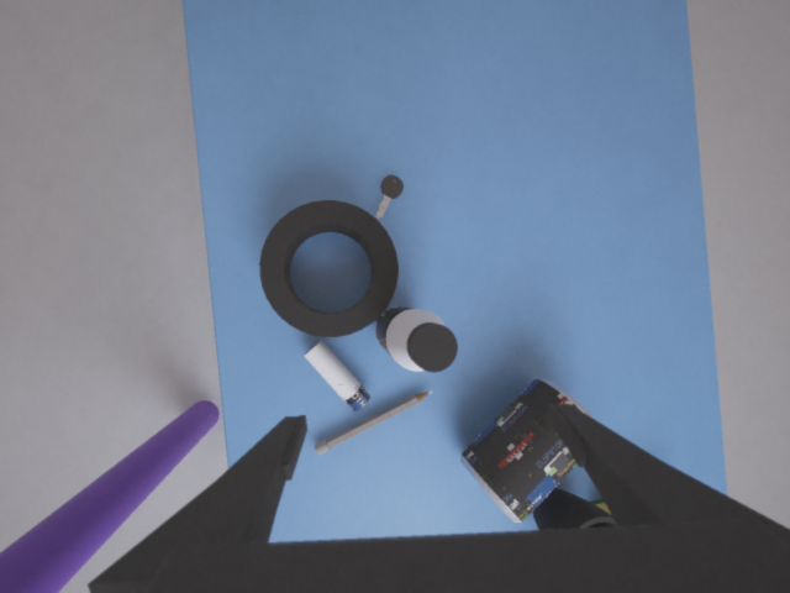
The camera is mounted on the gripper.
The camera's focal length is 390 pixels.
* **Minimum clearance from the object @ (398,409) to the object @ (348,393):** 1.4 cm
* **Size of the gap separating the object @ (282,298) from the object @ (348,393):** 0.7 cm
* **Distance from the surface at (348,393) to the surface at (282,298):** 10.5 cm
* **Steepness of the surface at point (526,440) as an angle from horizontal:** 40°
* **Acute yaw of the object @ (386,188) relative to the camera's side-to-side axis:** 73°
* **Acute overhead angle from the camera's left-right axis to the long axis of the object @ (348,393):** 49°
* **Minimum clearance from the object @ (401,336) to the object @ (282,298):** 0.5 cm
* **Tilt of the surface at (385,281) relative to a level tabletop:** 0°
